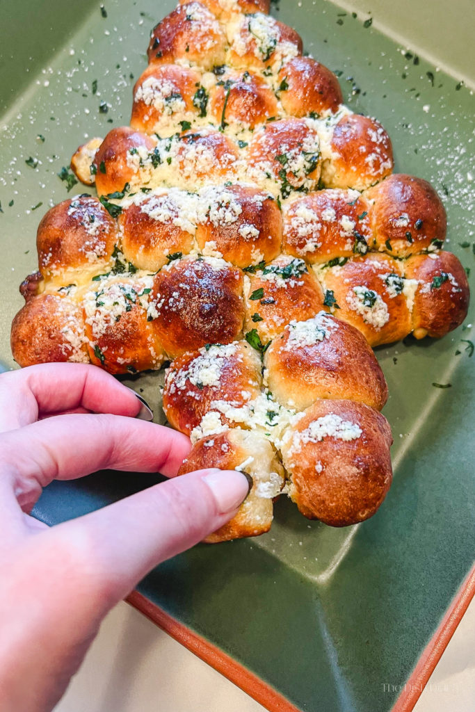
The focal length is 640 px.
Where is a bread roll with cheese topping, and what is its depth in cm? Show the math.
Location: (337, 462)
Edges: (336, 526), (340, 400)
Size in the image = sqrt((340 - 336)^2 + (526 - 400)^2) = 126 px
True size ≈ 5.0 cm
Depth = focal length * true size / size in the image = 640 * 5.0 / 126 = 25.4 cm
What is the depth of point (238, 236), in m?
0.29
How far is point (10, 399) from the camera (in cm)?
26.6
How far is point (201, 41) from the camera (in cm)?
33.0
